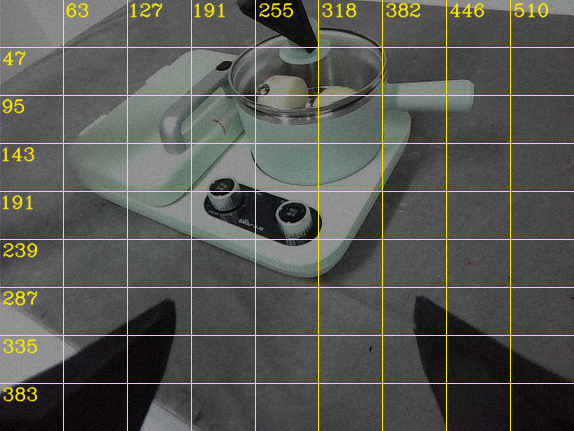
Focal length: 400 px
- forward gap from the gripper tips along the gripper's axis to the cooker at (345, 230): 24.4 cm
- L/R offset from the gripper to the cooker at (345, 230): right by 4.8 cm
